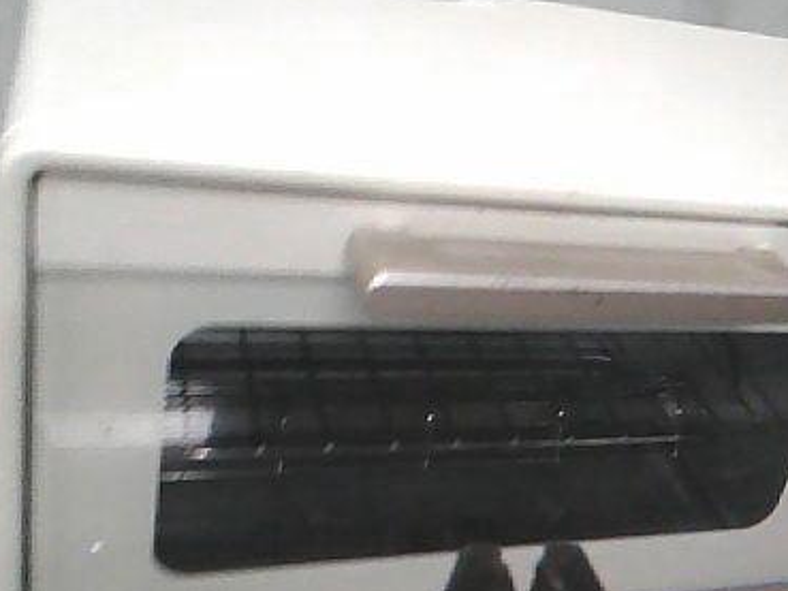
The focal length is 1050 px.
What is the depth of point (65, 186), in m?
0.246
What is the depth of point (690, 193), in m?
0.298
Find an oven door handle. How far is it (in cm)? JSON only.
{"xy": [577, 274], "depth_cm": 27.7}
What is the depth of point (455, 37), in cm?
36.8
